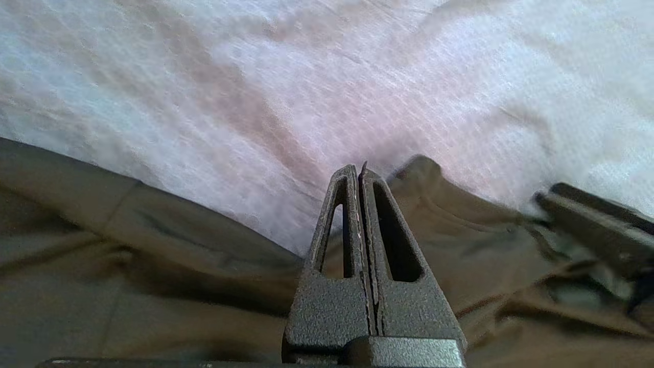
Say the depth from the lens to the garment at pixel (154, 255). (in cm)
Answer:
That's 13.0 centimetres.
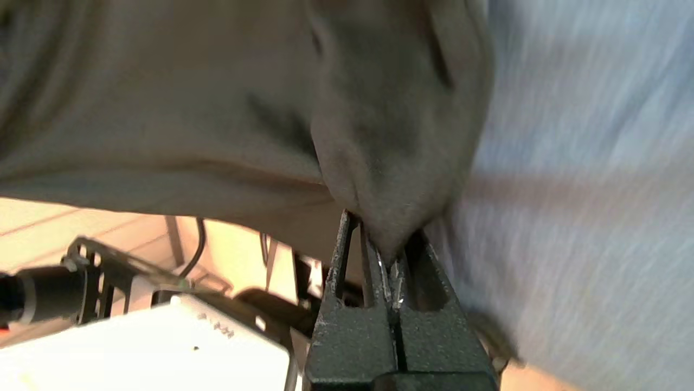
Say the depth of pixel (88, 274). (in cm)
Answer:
That's 46.0 centimetres.
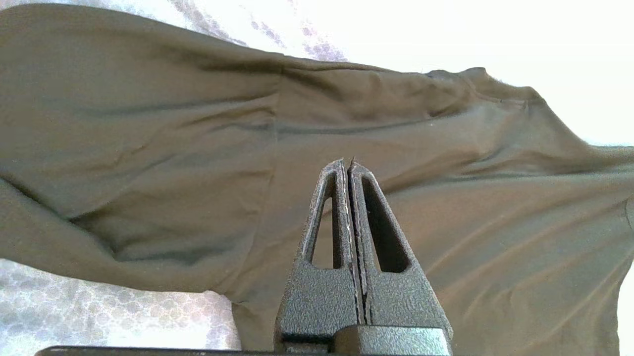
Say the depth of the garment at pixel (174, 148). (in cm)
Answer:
That's 20.1 centimetres.
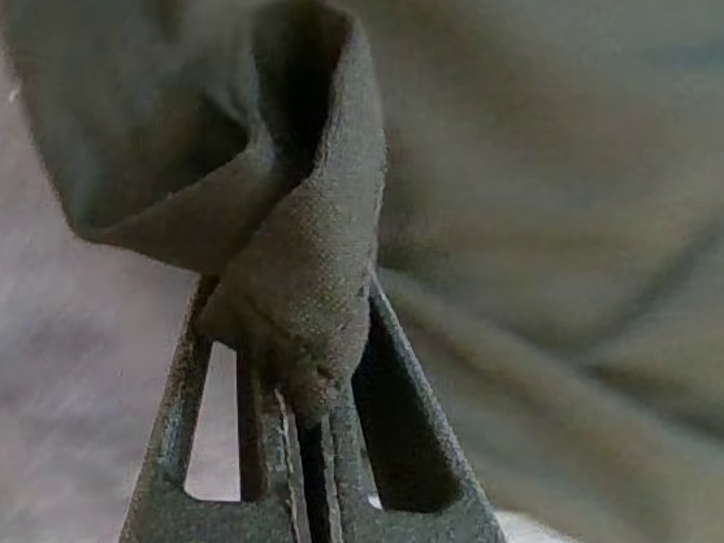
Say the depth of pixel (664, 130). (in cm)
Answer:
That's 17.4 centimetres.
